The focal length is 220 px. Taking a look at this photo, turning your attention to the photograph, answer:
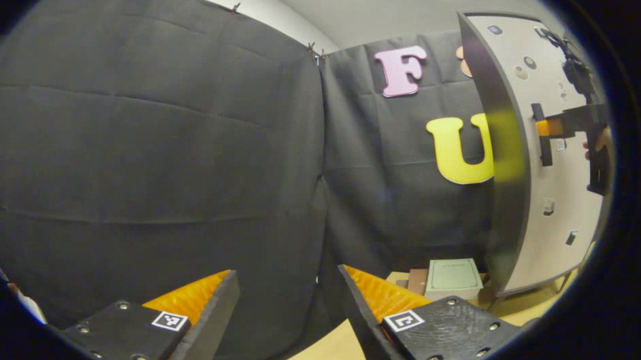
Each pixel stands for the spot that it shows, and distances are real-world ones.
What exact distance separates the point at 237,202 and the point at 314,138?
0.536 meters

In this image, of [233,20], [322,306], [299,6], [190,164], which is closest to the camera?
[190,164]

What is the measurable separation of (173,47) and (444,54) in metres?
1.166

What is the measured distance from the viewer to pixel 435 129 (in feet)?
2.628

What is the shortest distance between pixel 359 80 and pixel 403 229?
2.771 feet

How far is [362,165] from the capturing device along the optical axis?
0.962 m

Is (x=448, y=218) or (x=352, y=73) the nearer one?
(x=448, y=218)

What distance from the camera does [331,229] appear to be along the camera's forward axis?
3.293 ft

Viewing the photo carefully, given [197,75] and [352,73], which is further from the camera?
[352,73]

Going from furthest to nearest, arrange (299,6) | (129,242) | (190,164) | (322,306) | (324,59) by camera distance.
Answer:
(299,6), (324,59), (322,306), (190,164), (129,242)

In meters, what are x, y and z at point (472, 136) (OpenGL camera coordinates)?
(0.631, 0.181, -0.715)

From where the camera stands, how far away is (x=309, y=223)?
0.924m

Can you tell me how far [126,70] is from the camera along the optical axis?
33.7 cm

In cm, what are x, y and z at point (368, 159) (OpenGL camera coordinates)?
(21.6, 9.8, -95.4)

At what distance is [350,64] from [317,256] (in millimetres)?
1141

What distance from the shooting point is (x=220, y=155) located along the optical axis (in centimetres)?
60.9

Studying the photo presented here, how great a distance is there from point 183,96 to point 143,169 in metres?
0.275

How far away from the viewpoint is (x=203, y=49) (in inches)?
21.60

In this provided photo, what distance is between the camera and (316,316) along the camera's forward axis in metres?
0.915

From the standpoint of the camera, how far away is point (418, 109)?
33.75 inches

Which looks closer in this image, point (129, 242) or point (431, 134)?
point (129, 242)

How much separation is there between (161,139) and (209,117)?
182 mm

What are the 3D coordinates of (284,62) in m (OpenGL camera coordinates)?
(-0.158, 0.642, -0.899)
